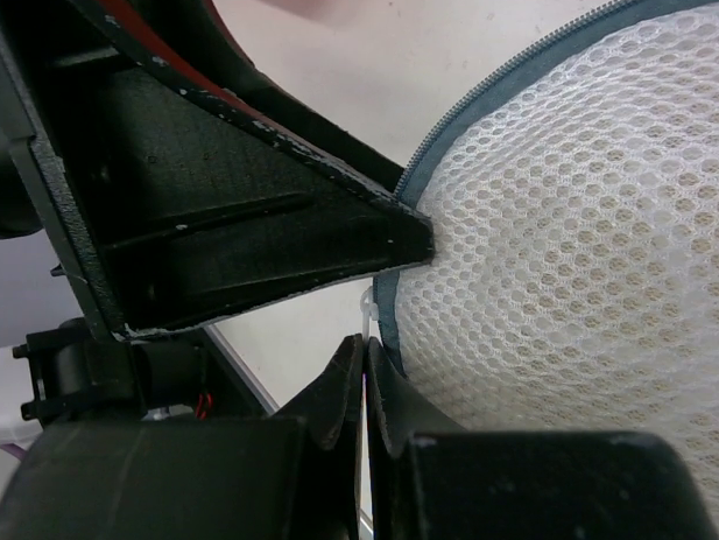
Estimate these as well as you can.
Query: What distance is pixel [196, 267] from the camera at?
Result: The camera's distance to pixel [196, 267] comes out to 4.7 in.
Query: Estimate depth: pixel [181, 135].
Result: Pixel [181, 135] appears at a camera distance of 4.2 in.
Query: Could you estimate how far pixel [286, 315] is from the camera?
Result: The range from the camera to pixel [286, 315] is 15.6 in.
Query: Which is nearest the camera out of pixel [42, 193] and pixel [72, 387]?
Result: Comparing how far pixel [42, 193] and pixel [72, 387] are from the camera, the nearer is pixel [42, 193].
Query: Pixel [457, 76] and pixel [238, 355]: how much farther off is the second one?
Result: The extra depth of pixel [238, 355] over pixel [457, 76] is 5.7 in.
